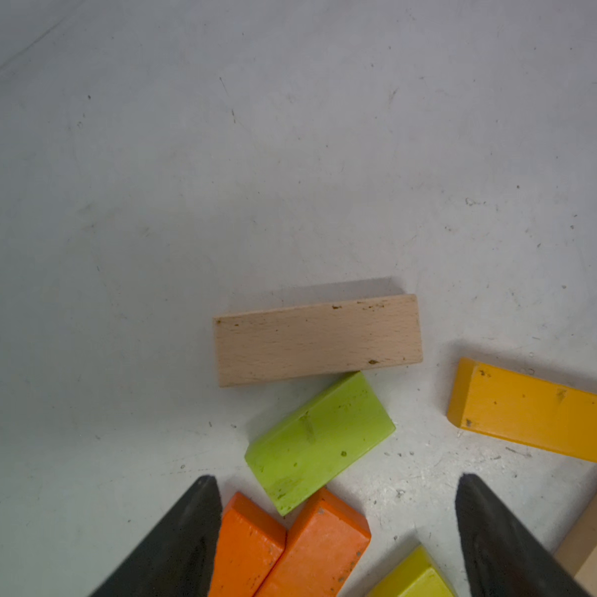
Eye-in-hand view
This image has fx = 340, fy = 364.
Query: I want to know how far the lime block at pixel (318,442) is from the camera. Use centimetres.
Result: 14.5
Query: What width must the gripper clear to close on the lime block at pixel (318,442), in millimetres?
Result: 32
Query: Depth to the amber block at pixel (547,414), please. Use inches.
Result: 6.0
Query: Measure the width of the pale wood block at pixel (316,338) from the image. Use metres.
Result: 0.028
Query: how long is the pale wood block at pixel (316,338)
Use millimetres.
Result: 88
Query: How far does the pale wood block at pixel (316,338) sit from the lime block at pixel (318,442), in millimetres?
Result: 42
